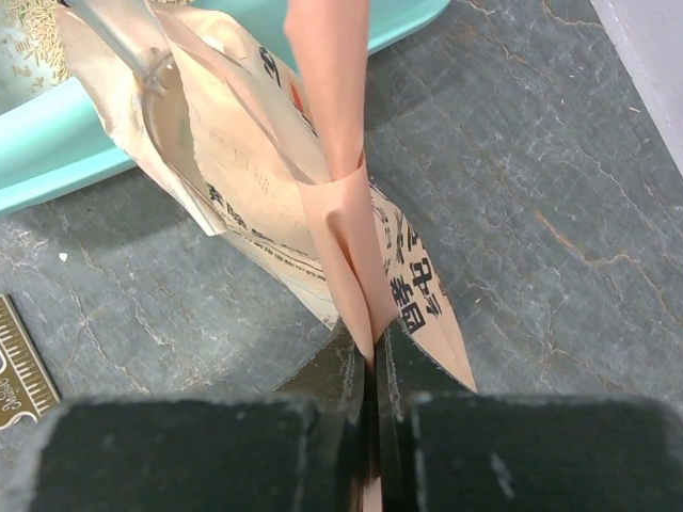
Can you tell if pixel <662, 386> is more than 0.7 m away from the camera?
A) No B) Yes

A) No

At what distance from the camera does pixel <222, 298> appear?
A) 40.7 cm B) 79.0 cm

A) 40.7 cm

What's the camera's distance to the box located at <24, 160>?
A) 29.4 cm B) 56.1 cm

A) 29.4 cm

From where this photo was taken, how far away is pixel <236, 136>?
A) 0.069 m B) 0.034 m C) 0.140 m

C) 0.140 m

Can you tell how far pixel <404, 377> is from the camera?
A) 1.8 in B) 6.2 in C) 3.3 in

C) 3.3 in

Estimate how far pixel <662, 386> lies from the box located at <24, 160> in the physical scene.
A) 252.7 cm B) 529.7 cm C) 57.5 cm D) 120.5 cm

C) 57.5 cm

